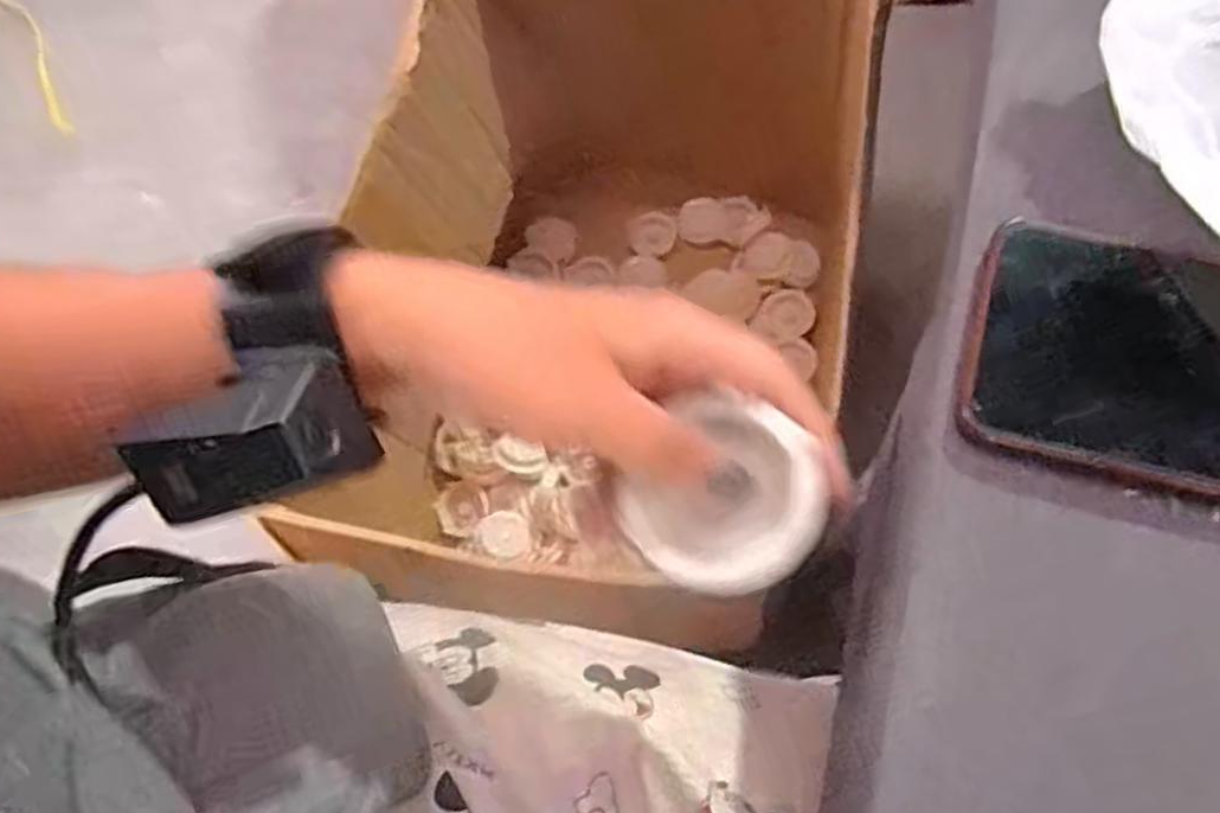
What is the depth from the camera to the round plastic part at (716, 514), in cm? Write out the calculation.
Opposite edges: (614, 495), (829, 495)
Actual span across the line of sight: about 6.4 cm
Span in the image = 829 - 614 = 215 px
Focal length: about 880 px
Depth = focal length * actual span / span in the image = 880 * 6.4 / 215 = 26.2 cm
